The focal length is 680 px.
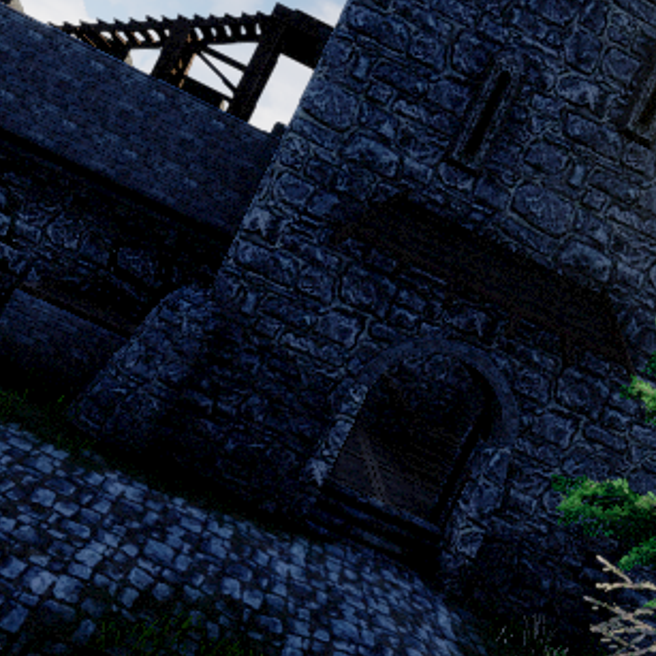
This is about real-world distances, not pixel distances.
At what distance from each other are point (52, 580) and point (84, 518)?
61.0 inches

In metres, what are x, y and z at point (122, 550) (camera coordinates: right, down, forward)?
(-2.62, 2.83, 9.12)

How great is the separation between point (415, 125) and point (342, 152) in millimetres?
1499

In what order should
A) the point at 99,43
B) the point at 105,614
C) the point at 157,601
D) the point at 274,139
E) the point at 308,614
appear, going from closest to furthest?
the point at 105,614 → the point at 157,601 → the point at 308,614 → the point at 274,139 → the point at 99,43

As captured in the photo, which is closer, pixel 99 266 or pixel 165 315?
pixel 165 315

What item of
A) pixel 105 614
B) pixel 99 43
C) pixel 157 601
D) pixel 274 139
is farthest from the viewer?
pixel 99 43

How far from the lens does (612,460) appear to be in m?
13.6

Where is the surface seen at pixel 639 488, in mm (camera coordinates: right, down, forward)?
(6279, 3187, 13726)

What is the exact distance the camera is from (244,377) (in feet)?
42.8

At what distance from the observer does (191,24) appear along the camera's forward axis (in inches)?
647

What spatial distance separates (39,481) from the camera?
9.69m

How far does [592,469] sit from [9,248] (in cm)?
1390

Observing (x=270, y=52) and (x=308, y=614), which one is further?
(x=270, y=52)

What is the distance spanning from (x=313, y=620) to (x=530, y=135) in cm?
936

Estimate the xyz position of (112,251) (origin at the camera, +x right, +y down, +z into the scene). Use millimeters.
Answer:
(-5131, -1878, 16460)

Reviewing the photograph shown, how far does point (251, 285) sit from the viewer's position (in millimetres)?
13065

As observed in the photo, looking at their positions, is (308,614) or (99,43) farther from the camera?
(99,43)

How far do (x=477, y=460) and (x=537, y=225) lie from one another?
4.95 metres

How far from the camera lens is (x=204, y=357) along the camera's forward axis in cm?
1298

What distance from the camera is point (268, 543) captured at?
11283 mm

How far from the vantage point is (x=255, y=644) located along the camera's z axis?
880 cm

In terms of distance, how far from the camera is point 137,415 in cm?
1245

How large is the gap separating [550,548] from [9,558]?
10029mm
